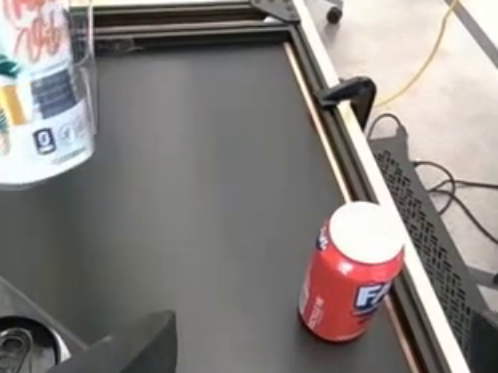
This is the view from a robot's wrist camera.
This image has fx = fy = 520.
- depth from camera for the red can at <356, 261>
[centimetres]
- 36.0 centimetres
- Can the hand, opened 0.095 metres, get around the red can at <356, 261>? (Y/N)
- Y
